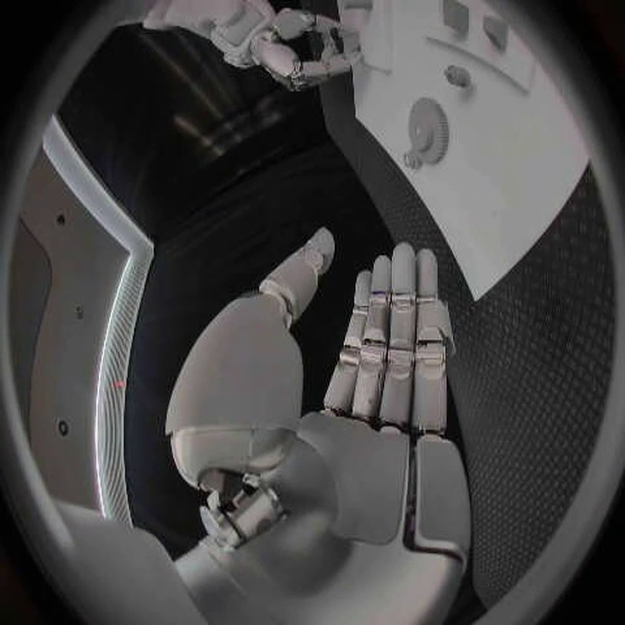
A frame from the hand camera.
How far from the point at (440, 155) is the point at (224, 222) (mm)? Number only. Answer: 1255
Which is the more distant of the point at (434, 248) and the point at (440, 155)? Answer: point at (434, 248)
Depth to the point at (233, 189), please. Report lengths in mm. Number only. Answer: 1177
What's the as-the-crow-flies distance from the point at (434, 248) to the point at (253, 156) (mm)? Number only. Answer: 1379
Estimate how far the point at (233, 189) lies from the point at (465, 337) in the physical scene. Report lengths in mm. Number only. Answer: 1541
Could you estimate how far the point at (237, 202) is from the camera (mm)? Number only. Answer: 1098
